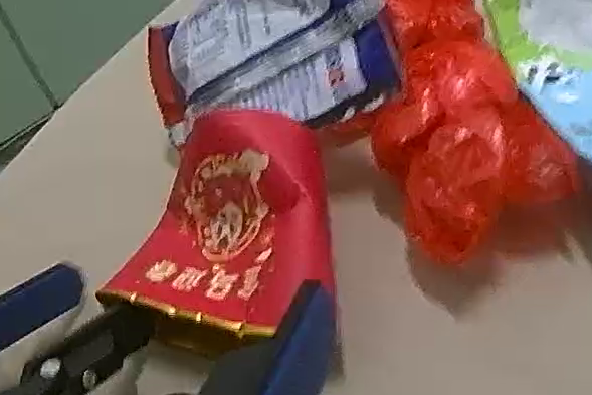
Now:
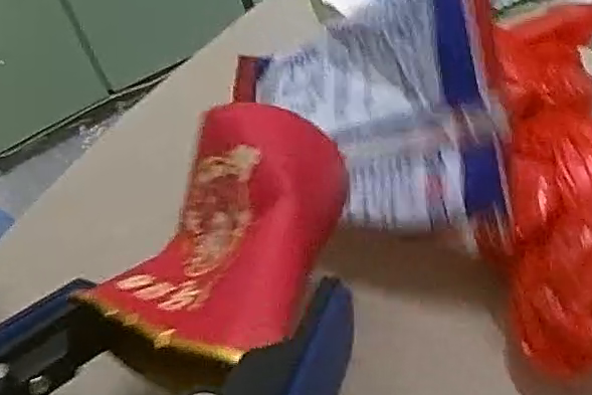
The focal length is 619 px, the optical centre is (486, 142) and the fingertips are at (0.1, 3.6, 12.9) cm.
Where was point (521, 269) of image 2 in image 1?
[410, 170]
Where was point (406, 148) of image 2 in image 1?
[307, 54]
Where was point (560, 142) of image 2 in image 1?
[444, 62]
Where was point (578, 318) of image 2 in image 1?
[456, 202]
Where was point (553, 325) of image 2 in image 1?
[438, 212]
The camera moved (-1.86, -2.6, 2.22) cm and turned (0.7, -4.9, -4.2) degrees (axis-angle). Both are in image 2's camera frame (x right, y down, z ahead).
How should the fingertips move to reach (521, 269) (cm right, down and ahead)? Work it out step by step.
In image 1: (410, 170)
Lens distortion: small
Without the rotation = (410, 170) rotated by (-0.7, 4.9, 4.2) degrees = (461, 174)
Disparity in y = 174 − 269 = -95 px
Pixels from centre = 174 − 142 = 32 px
Depth = (focal length × move down − pixels from centre × move ahead) / disparity = (619 × (-2.6) − 32 × 2.22) / (-95) = (-1609.4 − 71.04) / (-95) = -1680.44 / (-95) = 17.7 cm
Right of the camera = (x − centre x) × depth / focal length = (521 − 486) × 17.7 / 619 = 1.0 cm
Down from the camera = (y − centre y) × depth / focal length = (269 − 142) × 17.7 / 619 = 3.6 cm
Offset = (right, down, depth) − fingertips = (1.0, 3.6, 17.7) − (0.1, 3.6, 12.9) = (0.9, 0.0, 4.8) cm
Between the fingers? no
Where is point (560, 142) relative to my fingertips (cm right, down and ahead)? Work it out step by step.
In image 1: (444, 62)
Lens distortion: small
Without the rotation = (444, 62) rotated by (-0.7, 4.9, 4.2) degrees = (503, 69)
Disparity in y = 69 − 142 = -73 px
Pixels from centre = 69 − 142 = -73 px
Depth = (focal length × move down − pixels from centre × move ahead) / disparity = (619 × (-2.6) − (-73) × 2.22) / (-73) = (-1609.4 − (-162.06)) / (-73) = -1447.34 / (-73) = 19.8 cm
Right of the camera = (x − centre x) × depth / focal length = (560 − 486) × 19.8 / 619 = 2.4 cm
Down from the camera = (y − centre y) × depth / focal length = (142 − 142) × 19.8 / 619 = 0.0 cm
Offset = (right, down, depth) − fingertips = (2.4, 0.0, 19.8) − (0.1, 3.6, 12.9) = (2.3, -3.6, 6.9) cm
Between the fingers? no
